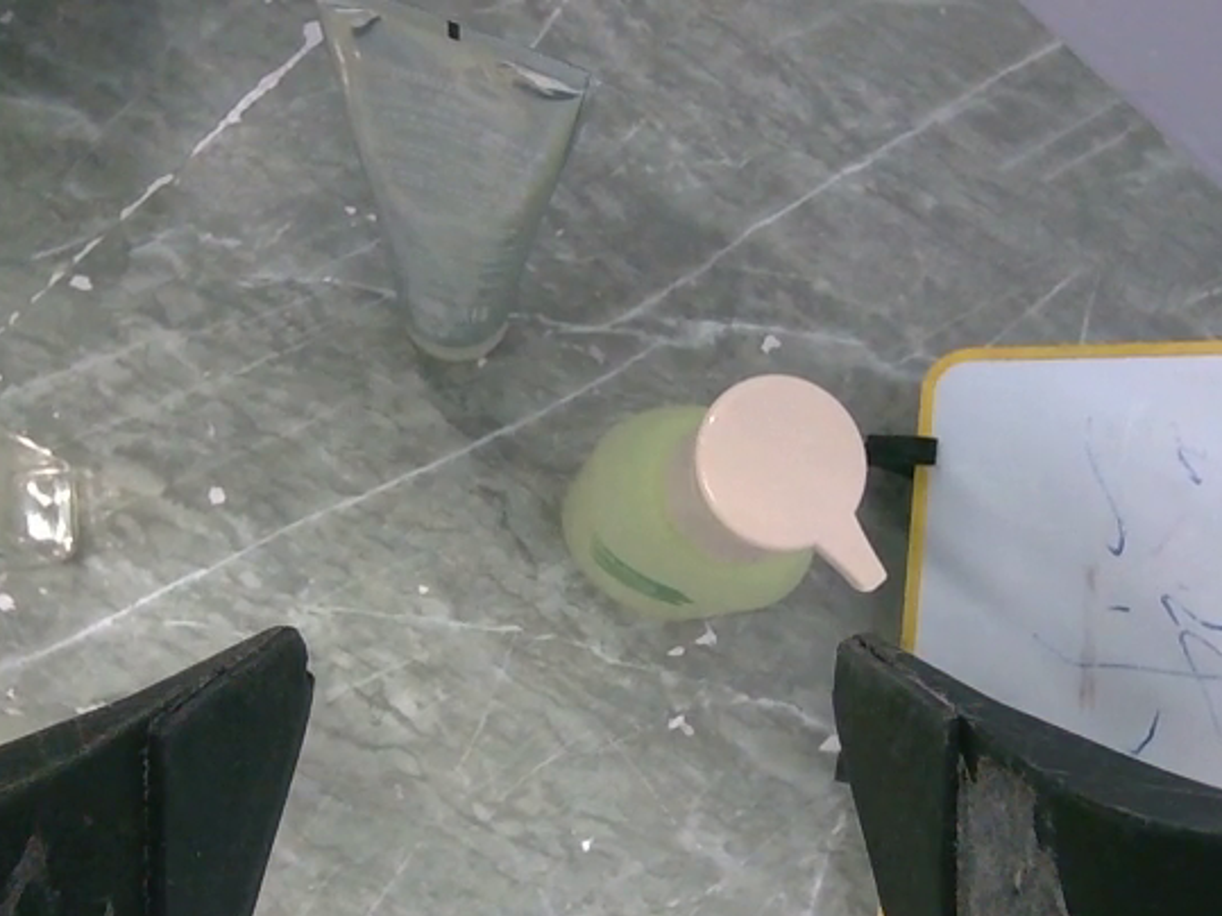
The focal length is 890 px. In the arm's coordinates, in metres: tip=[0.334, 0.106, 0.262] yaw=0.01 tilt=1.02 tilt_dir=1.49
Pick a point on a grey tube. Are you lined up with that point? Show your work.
Grey tube: at (463, 119)
Going straight down, the gripper lands at: (511, 650)
Error right in the image: about -0.025 m
Error up in the image: about 0.148 m
Image right, in the arm's axes = (cos(yaw), sin(yaw)) = (cos(0.01), sin(0.01)) = (1.000, 0.010)
Image up, in the arm's axes = (-sin(yaw), cos(yaw)) = (-0.010, 1.000)
Move = error right * image right + error up * image up = -0.025 * (1.000, 0.010) + 0.148 * (-0.010, 1.000) = (-0.026, 0.148) m
Goal = tip + move = (0.334, 0.106) + (-0.026, 0.148) = (0.308, 0.254) m
Distance to move = sqrt((-0.026)^2 + 0.148^2) = 0.150 m
Lined up (within 0.02 m)? 0.150 >= 0.02, so no
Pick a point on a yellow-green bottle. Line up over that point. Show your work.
Yellow-green bottle: at (701, 509)
Going straight down, the gripper lands at: (511, 650)
Error right in the image: about 0.042 m
Error up in the image: about 0.037 m
Image right, in the arm's axes = (cos(yaw), sin(yaw)) = (cos(0.01), sin(0.01)) = (1.000, 0.010)
Image up, in the arm's axes = (-sin(yaw), cos(yaw)) = (-0.010, 1.000)
Move = error right * image right + error up * image up = 0.042 * (1.000, 0.010) + 0.037 * (-0.010, 1.000) = (0.042, 0.037) m
Goal = tip + move = (0.334, 0.106) + (0.042, 0.037) = (0.376, 0.143) m
Distance to move = sqrt(0.042^2 + 0.037^2) = 0.056 m
Lined up before the move (within 0.02 m)? 0.056 >= 0.02, so no
